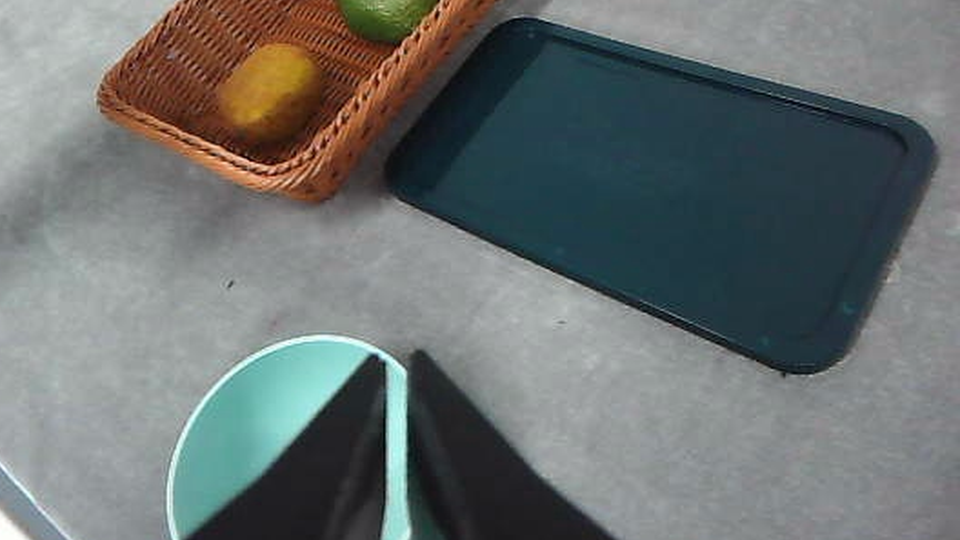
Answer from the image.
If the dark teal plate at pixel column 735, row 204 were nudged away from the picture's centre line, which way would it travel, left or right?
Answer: right
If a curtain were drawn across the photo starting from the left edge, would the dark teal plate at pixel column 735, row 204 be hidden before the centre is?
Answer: no
